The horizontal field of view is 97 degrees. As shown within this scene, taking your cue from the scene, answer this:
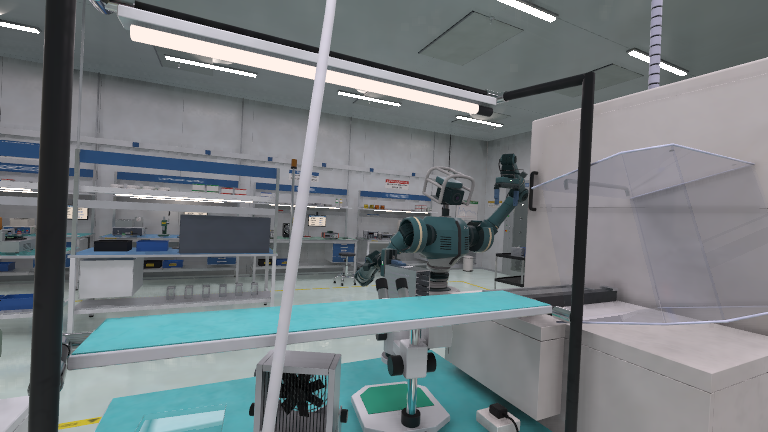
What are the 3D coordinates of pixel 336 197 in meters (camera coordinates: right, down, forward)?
(-1.036, -0.403, 7.519)

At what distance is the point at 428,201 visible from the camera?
8.548m

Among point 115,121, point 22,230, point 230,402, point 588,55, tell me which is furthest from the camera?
point 115,121

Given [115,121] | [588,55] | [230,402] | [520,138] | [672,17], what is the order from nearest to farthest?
[230,402], [672,17], [588,55], [115,121], [520,138]

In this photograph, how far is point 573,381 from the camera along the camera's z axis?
0.871 m

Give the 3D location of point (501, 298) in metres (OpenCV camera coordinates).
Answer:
(0.310, 0.217, 0.909)

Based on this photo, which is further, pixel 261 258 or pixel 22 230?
pixel 261 258

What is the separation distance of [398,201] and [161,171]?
4.783 metres

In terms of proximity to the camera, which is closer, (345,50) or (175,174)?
(345,50)

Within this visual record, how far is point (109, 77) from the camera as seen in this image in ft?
18.896

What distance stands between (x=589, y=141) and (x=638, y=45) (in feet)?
14.319

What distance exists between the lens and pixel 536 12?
3.382 meters

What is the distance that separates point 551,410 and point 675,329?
0.416m

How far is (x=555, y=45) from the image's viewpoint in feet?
13.444

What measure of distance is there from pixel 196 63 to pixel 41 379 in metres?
5.674

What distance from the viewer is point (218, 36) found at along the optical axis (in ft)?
2.513

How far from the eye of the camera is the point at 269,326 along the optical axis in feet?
1.994

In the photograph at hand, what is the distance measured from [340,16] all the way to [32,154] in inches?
129.52

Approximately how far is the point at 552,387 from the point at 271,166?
6717 millimetres

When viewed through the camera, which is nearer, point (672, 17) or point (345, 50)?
point (672, 17)

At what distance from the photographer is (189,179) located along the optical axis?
20.547ft

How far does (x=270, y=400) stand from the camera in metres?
0.522

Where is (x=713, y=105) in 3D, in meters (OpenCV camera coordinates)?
(1.022, -0.343, 1.070)
